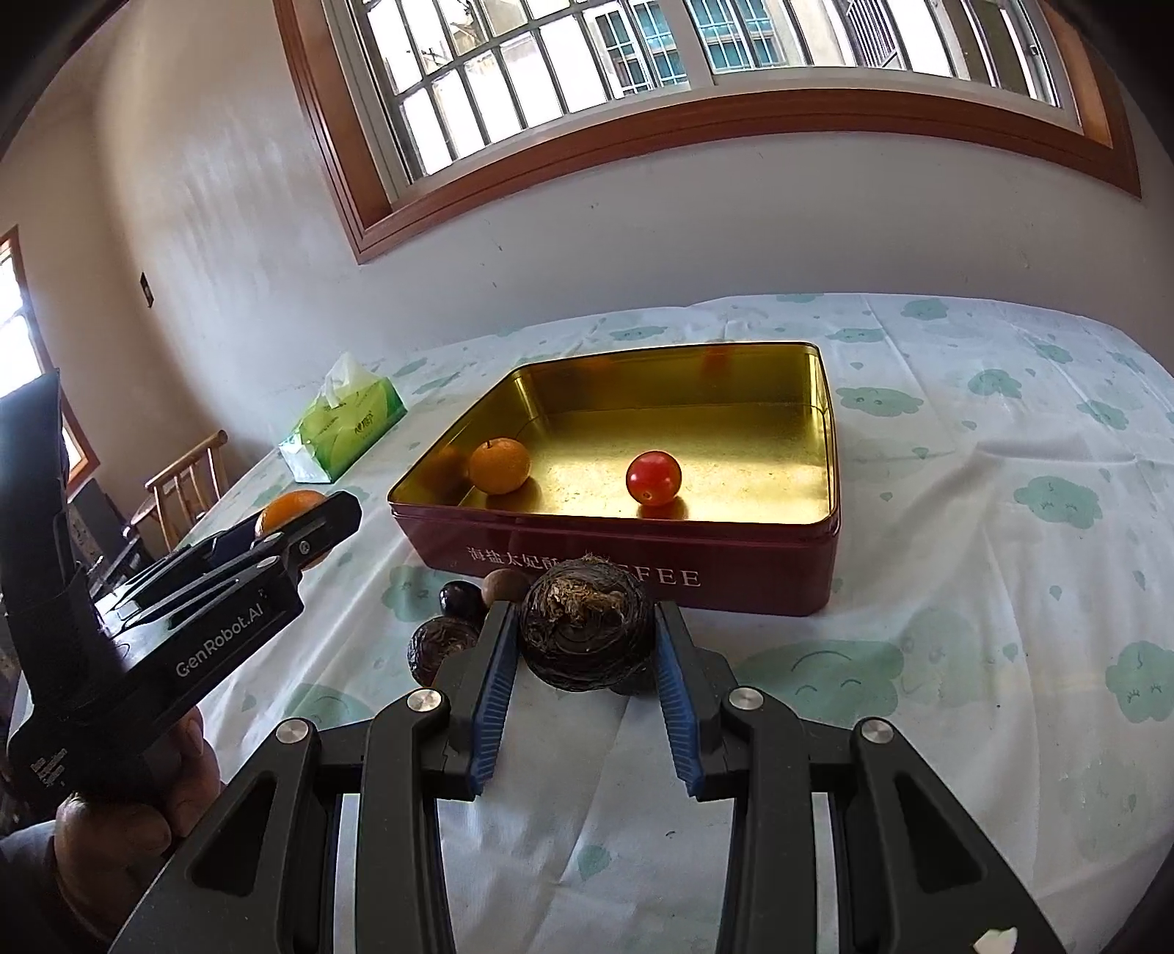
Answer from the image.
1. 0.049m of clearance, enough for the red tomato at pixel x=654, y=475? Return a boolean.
True
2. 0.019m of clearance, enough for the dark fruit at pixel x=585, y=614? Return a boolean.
False
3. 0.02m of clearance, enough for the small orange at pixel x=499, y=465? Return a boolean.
False
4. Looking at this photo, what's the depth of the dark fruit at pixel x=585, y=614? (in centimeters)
10.9cm
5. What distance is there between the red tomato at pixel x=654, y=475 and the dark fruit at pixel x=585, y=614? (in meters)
0.140m
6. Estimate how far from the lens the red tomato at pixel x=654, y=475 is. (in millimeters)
238mm
